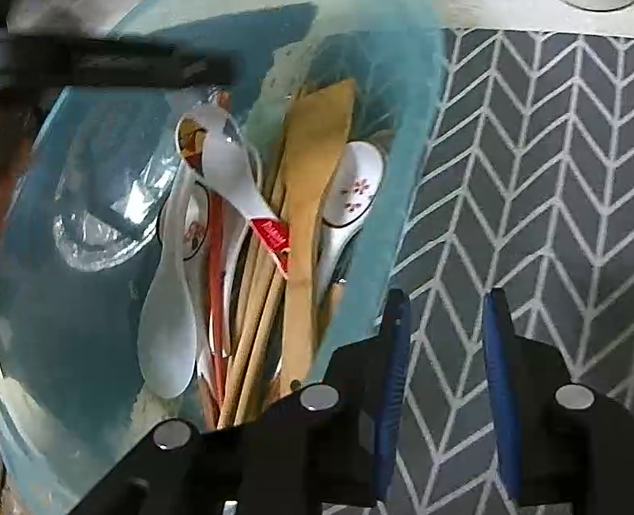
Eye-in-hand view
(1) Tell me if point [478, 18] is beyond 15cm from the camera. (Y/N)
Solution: Y
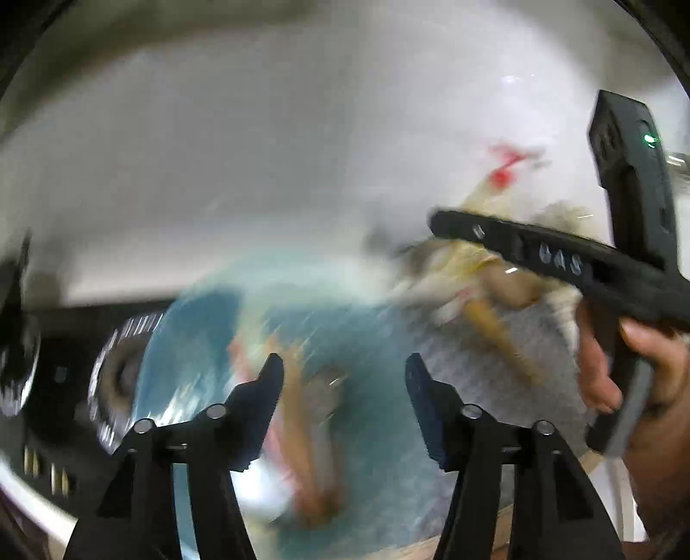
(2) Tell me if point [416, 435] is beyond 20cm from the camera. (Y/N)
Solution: Y
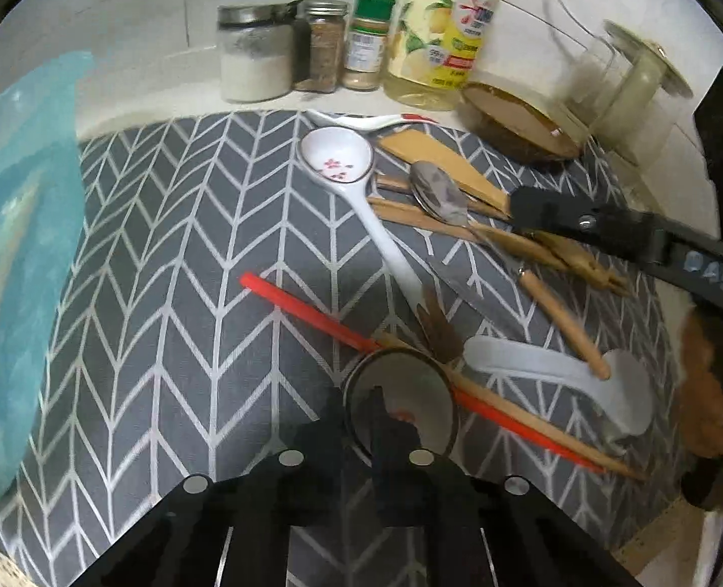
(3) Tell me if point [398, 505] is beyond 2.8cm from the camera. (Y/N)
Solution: Y
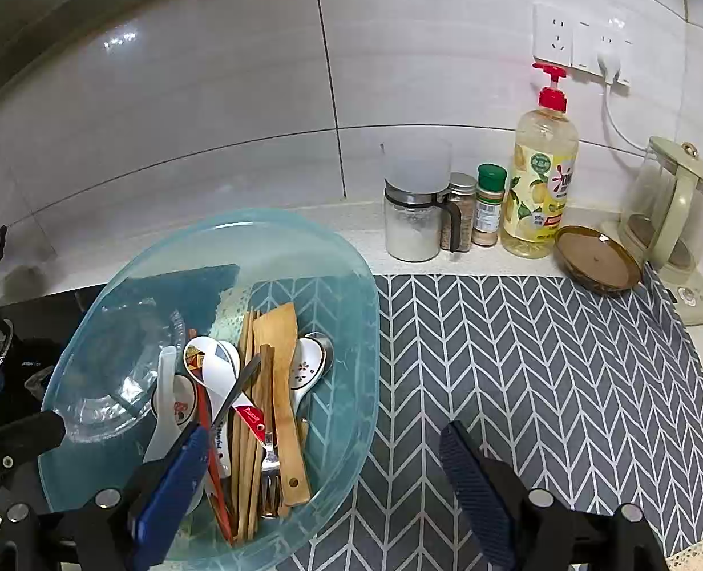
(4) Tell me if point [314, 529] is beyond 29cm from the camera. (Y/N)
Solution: N
